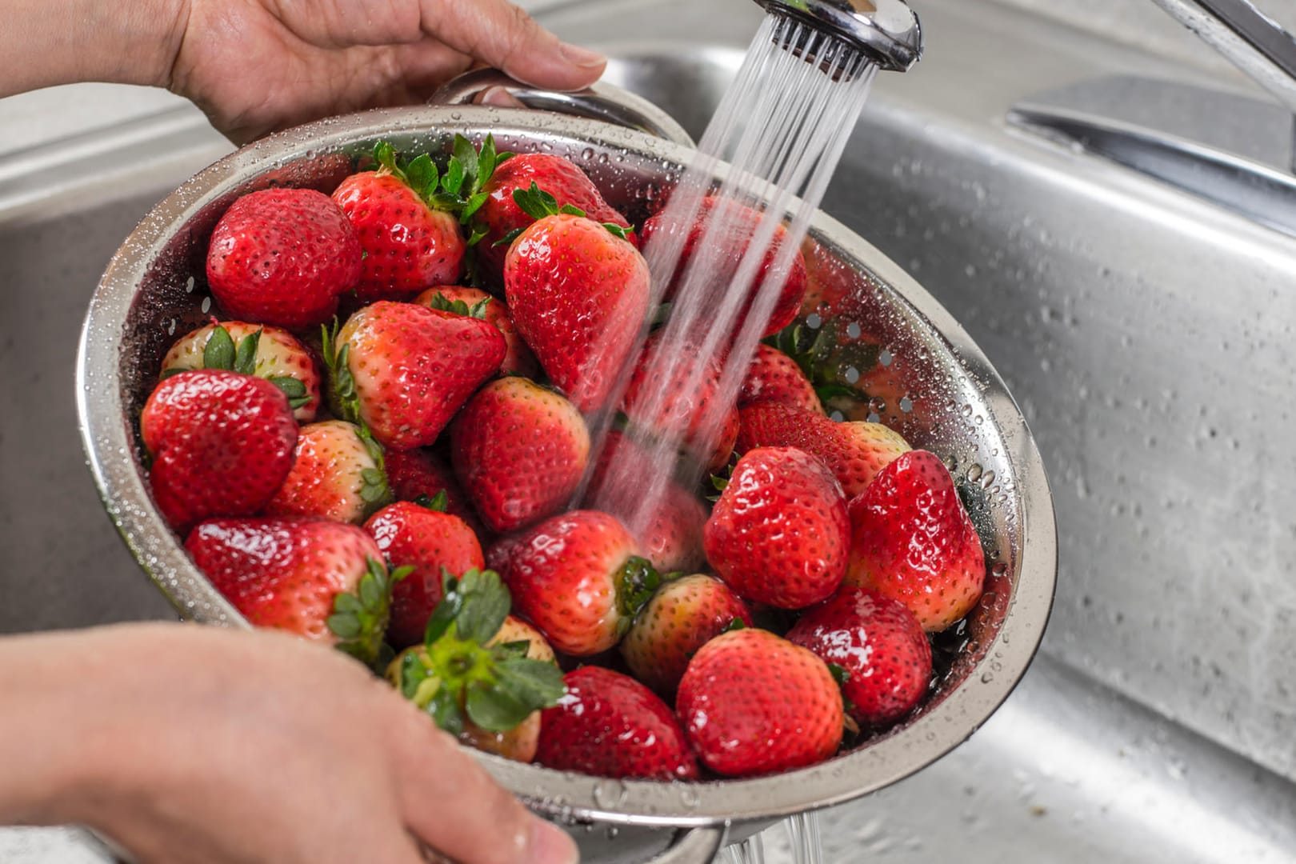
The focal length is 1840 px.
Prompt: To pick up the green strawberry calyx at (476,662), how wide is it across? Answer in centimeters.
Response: 4.0 cm

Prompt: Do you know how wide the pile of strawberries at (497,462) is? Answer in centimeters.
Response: 20.6 cm

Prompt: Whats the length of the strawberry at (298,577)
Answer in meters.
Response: 0.049 m

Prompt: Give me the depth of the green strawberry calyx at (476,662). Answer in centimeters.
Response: 42.0 cm

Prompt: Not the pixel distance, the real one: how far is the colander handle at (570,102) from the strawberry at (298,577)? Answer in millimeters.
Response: 246 mm

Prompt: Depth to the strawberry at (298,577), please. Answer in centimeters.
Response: 42.7 cm

